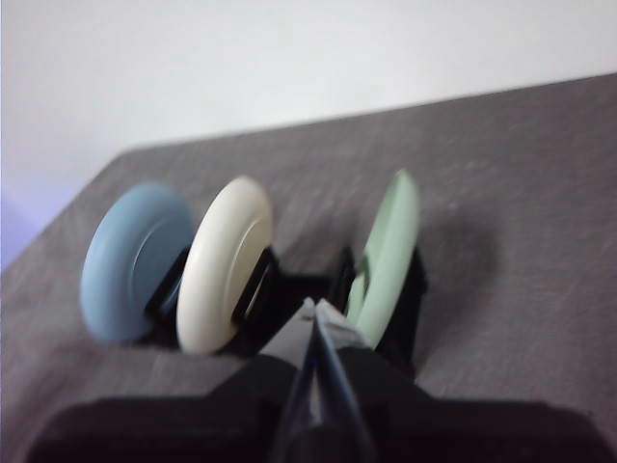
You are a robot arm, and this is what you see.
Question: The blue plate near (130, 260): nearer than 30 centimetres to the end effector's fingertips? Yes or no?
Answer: No

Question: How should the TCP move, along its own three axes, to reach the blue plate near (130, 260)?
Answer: Left: 19.1 centimetres / down: 12.0 centimetres / forward: 29.3 centimetres

